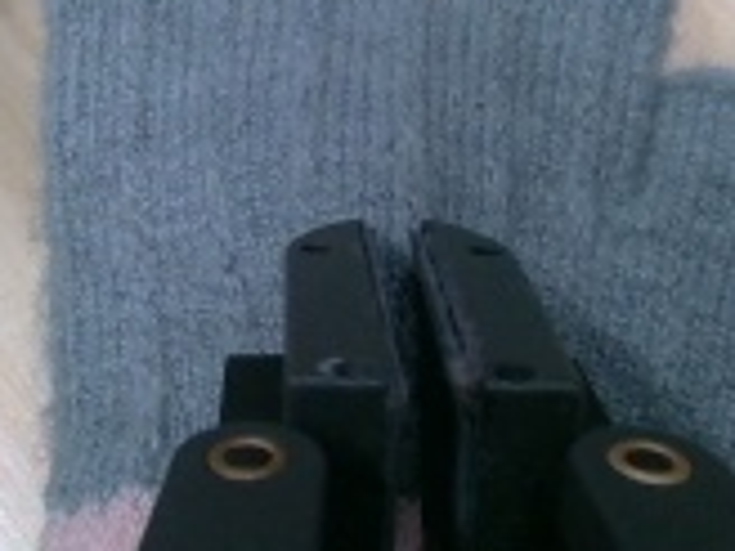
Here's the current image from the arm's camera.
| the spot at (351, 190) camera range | 11.7 centimeters. |
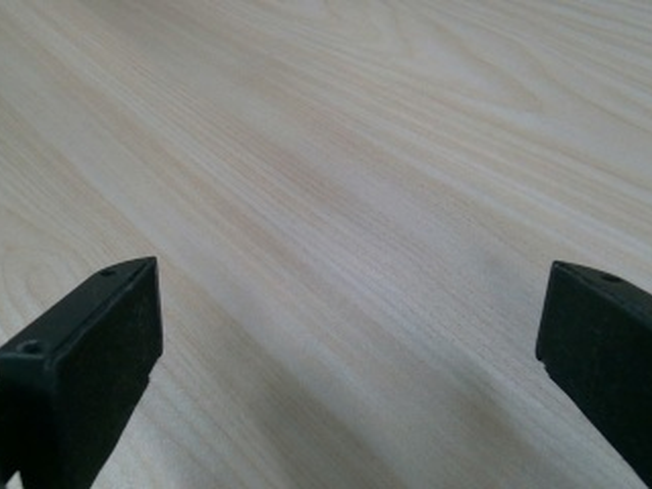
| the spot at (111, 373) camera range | 6.9 centimeters. |
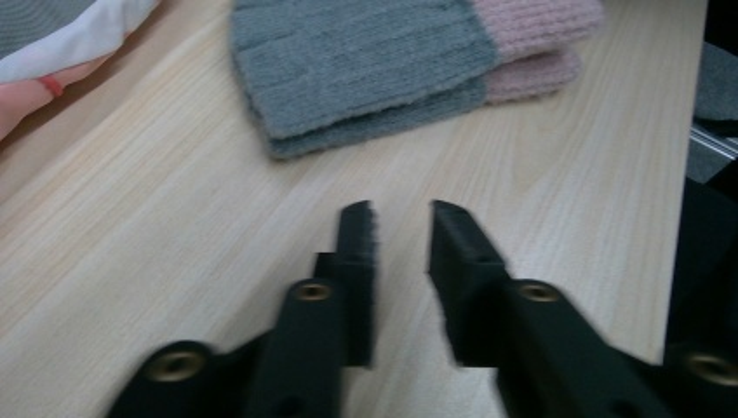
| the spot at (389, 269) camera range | 13.6 centimeters. |
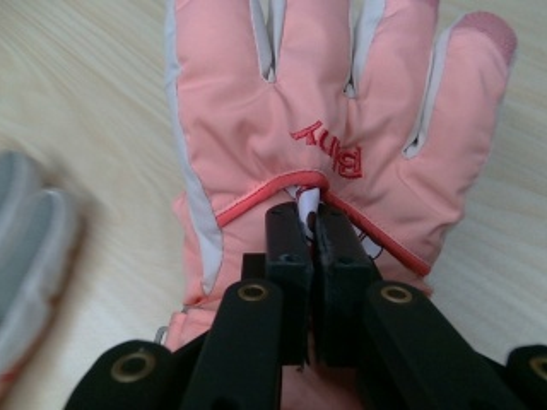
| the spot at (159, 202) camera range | 20.0 centimeters. |
